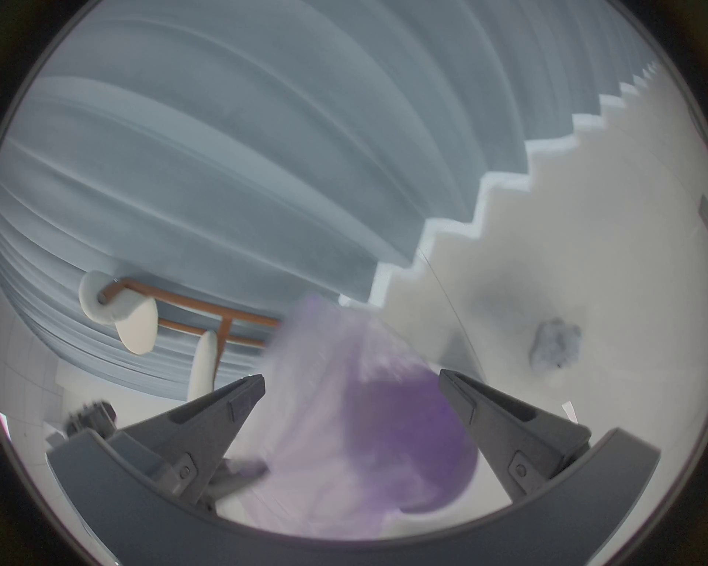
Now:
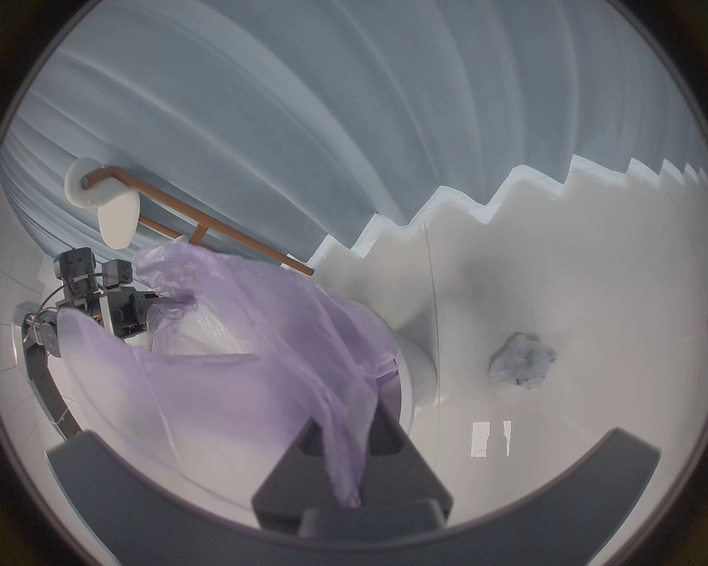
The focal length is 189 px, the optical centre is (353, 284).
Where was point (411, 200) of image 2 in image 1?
[408, 243]
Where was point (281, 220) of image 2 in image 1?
[296, 294]
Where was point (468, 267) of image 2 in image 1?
[478, 283]
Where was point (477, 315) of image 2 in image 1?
[502, 322]
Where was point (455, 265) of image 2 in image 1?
[466, 285]
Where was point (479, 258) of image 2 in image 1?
[484, 271]
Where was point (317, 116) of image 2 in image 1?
[310, 201]
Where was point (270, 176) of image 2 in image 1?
[281, 262]
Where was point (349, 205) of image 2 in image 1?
[354, 264]
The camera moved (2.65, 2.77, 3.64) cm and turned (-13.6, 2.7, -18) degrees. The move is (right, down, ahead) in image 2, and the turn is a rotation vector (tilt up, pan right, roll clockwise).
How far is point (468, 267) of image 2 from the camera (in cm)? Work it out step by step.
Match in image 1: (478, 283)
Lens distortion: too large to triangulate
Estimated depth ≈ 36.9 cm
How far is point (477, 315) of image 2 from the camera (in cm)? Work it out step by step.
Match in image 1: (502, 322)
Lens distortion: too large to triangulate
Estimated depth ≈ 32.9 cm
